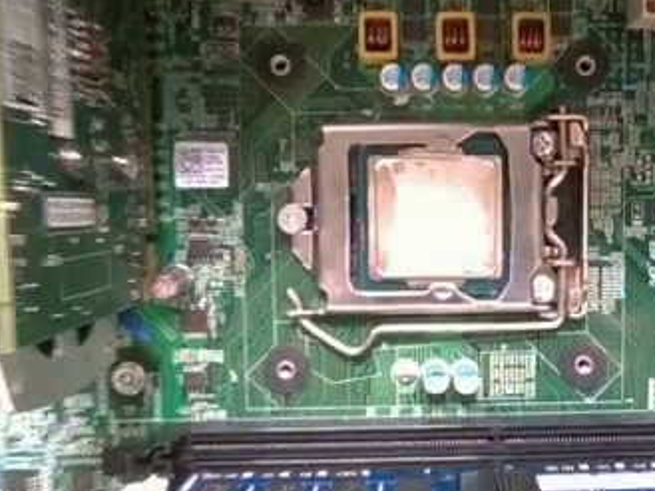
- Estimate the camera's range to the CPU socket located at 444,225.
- approx. 0.192 m
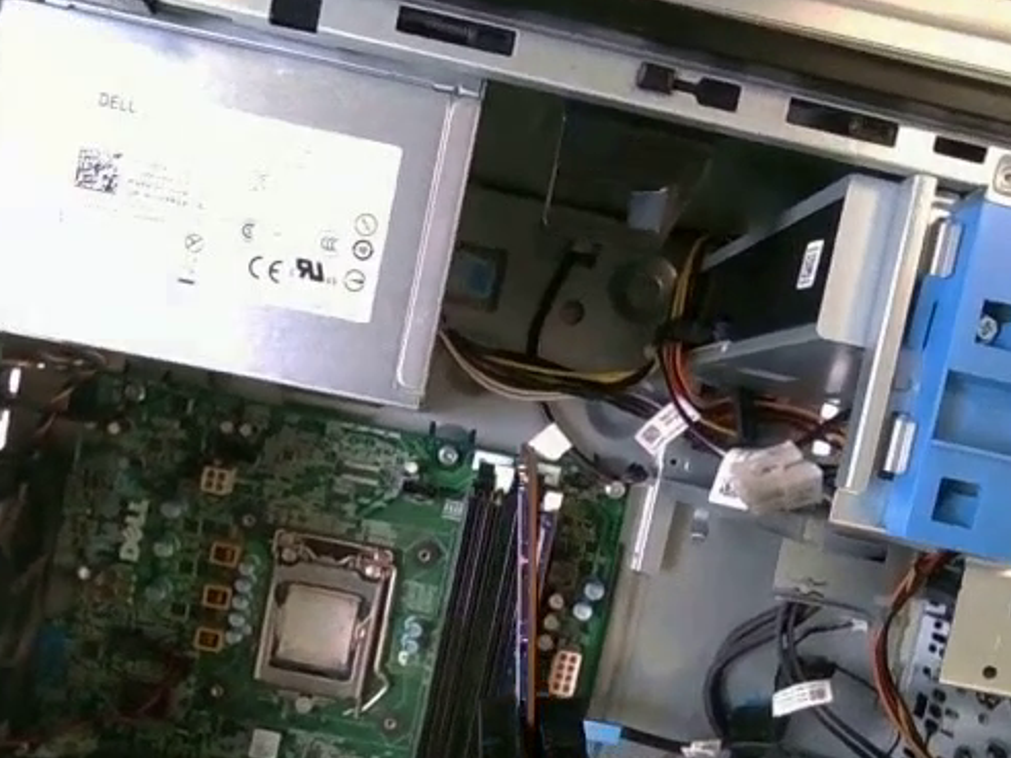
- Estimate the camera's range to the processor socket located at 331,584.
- approx. 0.341 m
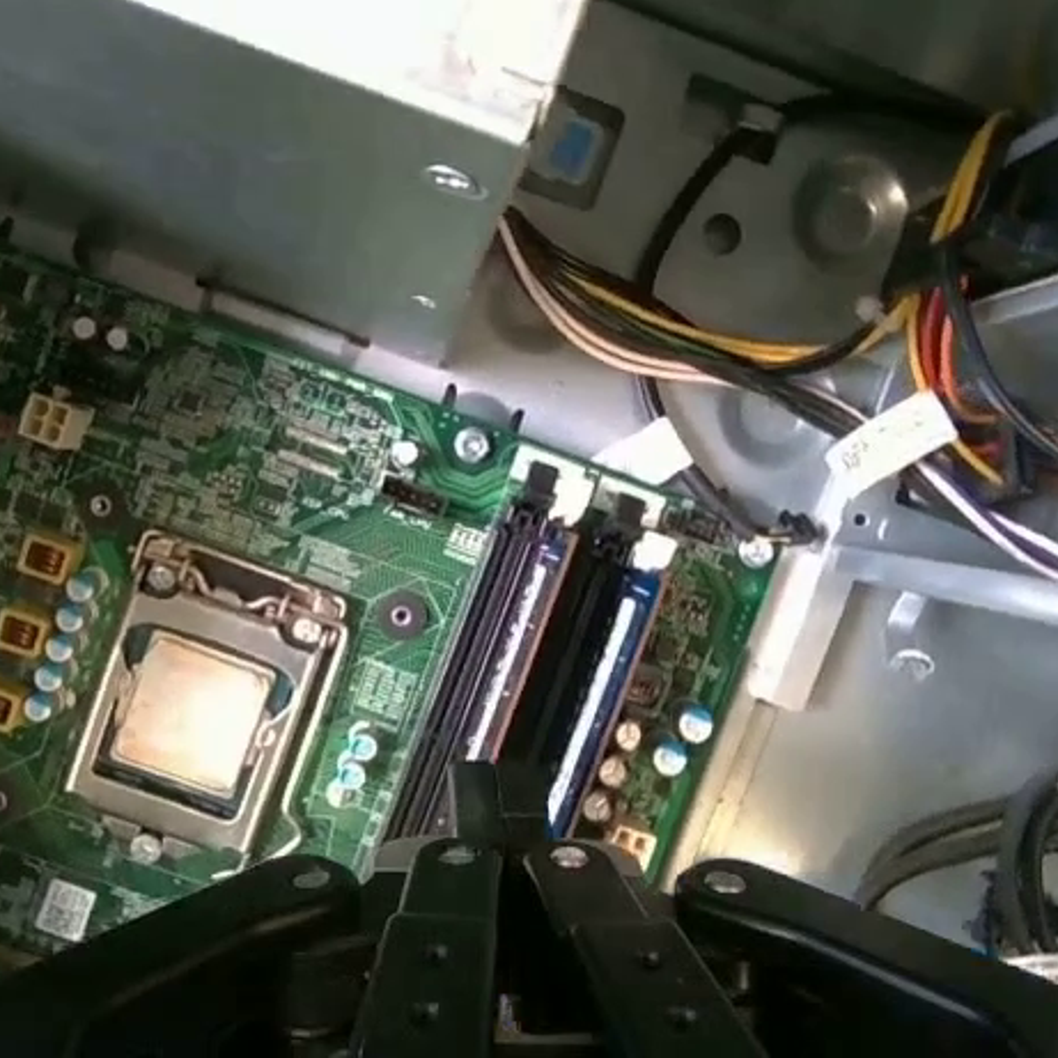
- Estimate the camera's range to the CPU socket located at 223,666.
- approx. 0.210 m
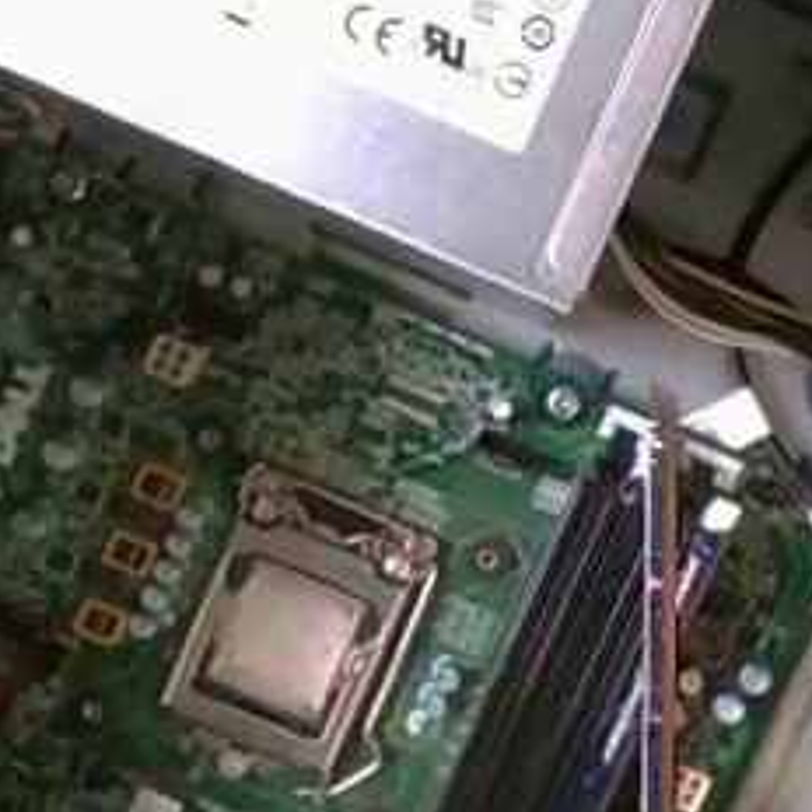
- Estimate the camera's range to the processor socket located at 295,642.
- approx. 0.343 m
